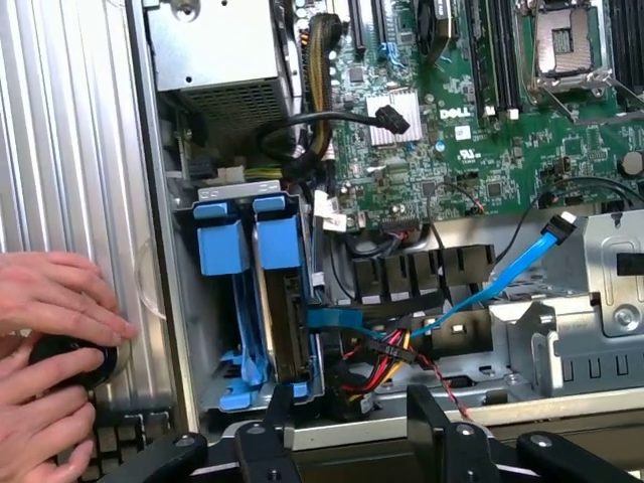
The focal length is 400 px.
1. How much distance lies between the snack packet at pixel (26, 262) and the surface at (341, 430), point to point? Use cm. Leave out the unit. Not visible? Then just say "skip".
skip
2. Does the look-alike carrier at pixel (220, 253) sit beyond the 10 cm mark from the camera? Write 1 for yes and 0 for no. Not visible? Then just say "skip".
1
